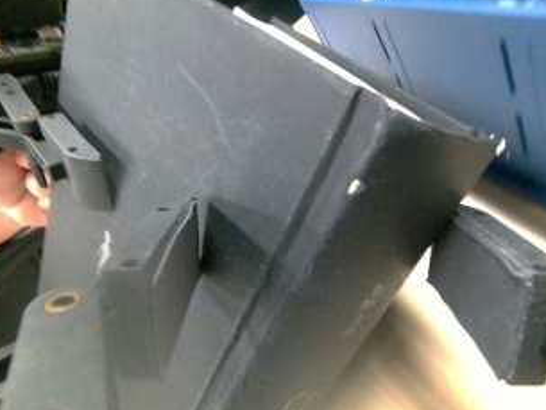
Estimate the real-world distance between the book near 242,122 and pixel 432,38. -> Roughly 12.5 centimeters.
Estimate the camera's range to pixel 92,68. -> Roughly 13.8 centimeters.
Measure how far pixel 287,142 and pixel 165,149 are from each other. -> Roughly 4.2 centimeters.
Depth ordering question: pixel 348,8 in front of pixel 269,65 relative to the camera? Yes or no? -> No.
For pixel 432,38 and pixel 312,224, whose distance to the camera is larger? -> Pixel 432,38.
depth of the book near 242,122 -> Roughly 9.0 centimeters.
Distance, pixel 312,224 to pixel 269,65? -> Roughly 3.8 centimeters.
